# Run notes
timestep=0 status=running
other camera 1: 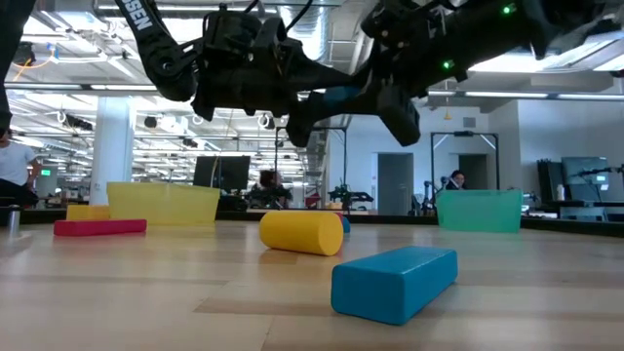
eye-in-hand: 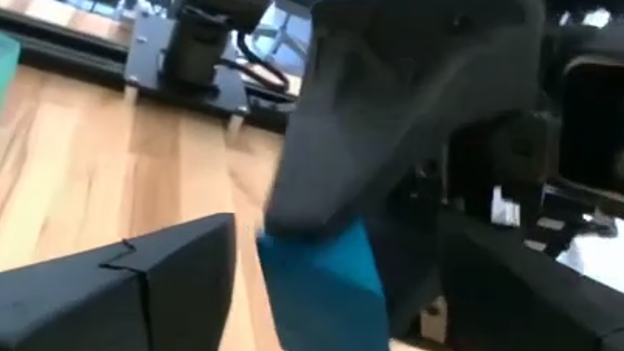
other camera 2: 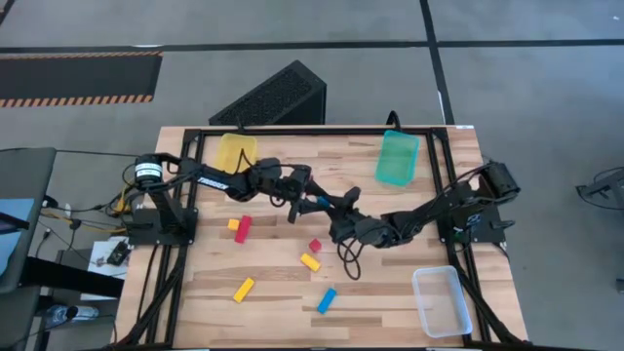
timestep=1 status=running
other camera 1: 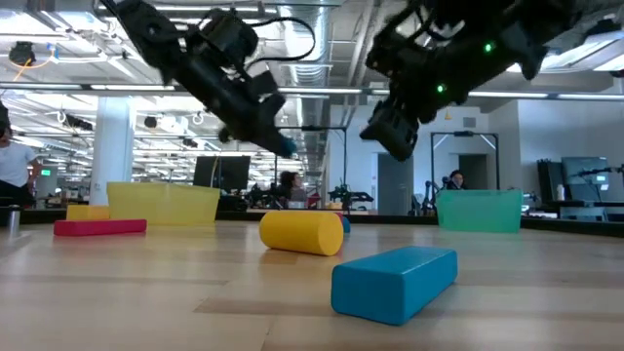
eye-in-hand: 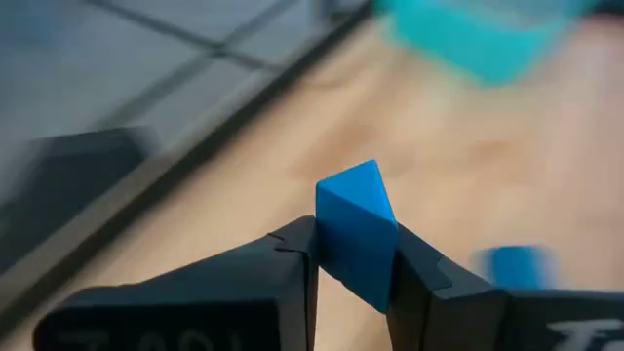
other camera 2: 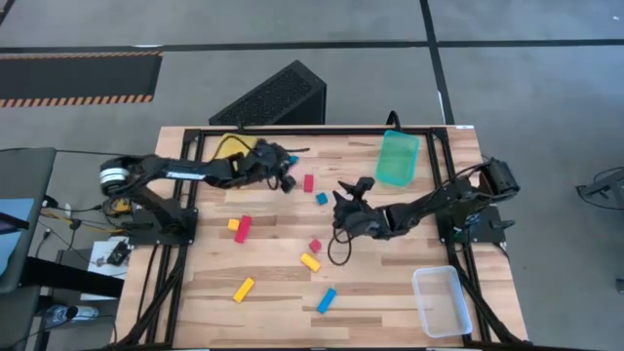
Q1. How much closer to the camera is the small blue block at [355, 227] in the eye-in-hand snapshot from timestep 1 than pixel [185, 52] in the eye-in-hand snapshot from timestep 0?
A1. 39.3 centimetres.

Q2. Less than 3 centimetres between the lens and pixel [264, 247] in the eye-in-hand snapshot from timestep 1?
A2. Nope.

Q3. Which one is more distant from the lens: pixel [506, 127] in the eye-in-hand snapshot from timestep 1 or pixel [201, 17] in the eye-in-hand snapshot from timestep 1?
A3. Pixel [201, 17] in the eye-in-hand snapshot from timestep 1.

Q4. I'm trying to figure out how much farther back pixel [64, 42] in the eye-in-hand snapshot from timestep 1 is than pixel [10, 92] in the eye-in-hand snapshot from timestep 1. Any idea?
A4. 31.1 centimetres.

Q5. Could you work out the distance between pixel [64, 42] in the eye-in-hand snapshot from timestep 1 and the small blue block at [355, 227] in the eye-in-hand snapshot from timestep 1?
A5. 292.1 centimetres.

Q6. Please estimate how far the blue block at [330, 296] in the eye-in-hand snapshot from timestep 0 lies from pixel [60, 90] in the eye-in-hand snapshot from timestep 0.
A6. 42.6 centimetres.

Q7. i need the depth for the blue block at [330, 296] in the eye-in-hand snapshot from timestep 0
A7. 8.7 centimetres.

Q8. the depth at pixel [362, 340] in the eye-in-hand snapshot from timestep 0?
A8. 8.8 centimetres.

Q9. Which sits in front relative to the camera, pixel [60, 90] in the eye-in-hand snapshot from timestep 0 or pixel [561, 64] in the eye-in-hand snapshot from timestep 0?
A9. Pixel [561, 64] in the eye-in-hand snapshot from timestep 0.

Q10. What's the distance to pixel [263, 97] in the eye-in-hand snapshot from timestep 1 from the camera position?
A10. 33.0 centimetres.

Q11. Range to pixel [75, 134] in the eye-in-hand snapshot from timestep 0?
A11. 39.4 centimetres.

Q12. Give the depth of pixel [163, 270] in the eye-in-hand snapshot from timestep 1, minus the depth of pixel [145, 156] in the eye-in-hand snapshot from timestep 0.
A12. -17.0 centimetres.

